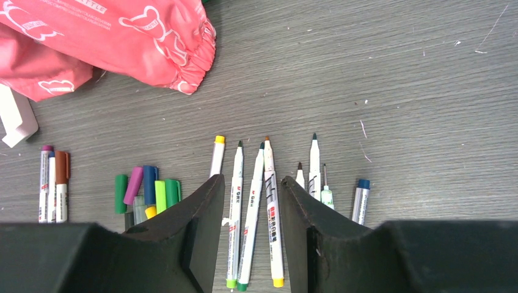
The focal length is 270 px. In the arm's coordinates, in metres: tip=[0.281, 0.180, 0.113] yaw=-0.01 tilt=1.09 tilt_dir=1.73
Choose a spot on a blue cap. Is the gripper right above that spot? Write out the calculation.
Blue cap: at (364, 183)
Going straight down, the gripper lands at: (285, 189)
Offset right in the image: about 0.067 m
Offset up in the image: about 0.004 m
Image right, in the arm's axes = (cos(yaw), sin(yaw)) = (cos(-0.01), sin(-0.01)) = (1.000, -0.010)
Image up, in the arm's axes = (-sin(yaw), cos(yaw)) = (0.010, 1.000)
Move = offset right * image right + offset up * image up = 0.067 * (1.000, -0.010) + 0.004 * (0.010, 1.000) = (0.067, 0.003) m
Target = tip + move = (0.281, 0.180) + (0.067, 0.003) = (0.348, 0.183) m
Length of the move = sqrt(0.067^2 + 0.003^2) = 0.067 m
Lined up (within 0.02 m)? 0.067 >= 0.02, so no
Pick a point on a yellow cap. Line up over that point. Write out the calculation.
Yellow cap: at (277, 281)
Going straight down, the gripper lands at: (285, 189)
Offset right in the image: about -0.007 m
Offset up in the image: about -0.077 m
Image right, in the arm's axes = (cos(yaw), sin(yaw)) = (cos(-0.01), sin(-0.01)) = (1.000, -0.010)
Image up, in the arm's axes = (-sin(yaw), cos(yaw)) = (0.010, 1.000)
Move = offset right * image right + offset up * image up = -0.007 * (1.000, -0.010) + (-0.077) * (0.010, 1.000) = (-0.008, -0.077) m
Target = tip + move = (0.281, 0.180) + (-0.008, -0.077) = (0.273, 0.103) m
Length of the move = sqrt((-0.008)^2 + (-0.077)^2) = 0.077 m
Lined up to begin with (within 0.02 m)? 0.077 >= 0.02, so no
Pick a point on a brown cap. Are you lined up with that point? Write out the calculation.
Brown cap: at (62, 155)
Going straight down, the gripper lands at: (285, 189)
Offset right in the image: about -0.267 m
Offset up in the image: about 0.042 m
Image right, in the arm's axes = (cos(yaw), sin(yaw)) = (cos(-0.01), sin(-0.01)) = (1.000, -0.010)
Image up, in the arm's axes = (-sin(yaw), cos(yaw)) = (0.010, 1.000)
Move = offset right * image right + offset up * image up = -0.267 * (1.000, -0.010) + 0.042 * (0.010, 1.000) = (-0.267, 0.045) m
Target = tip + move = (0.281, 0.180) + (-0.267, 0.045) = (0.014, 0.225) m
Length of the move = sqrt((-0.267)^2 + 0.045^2) = 0.271 m
Lined up (within 0.02 m)? 0.271 >= 0.02, so no
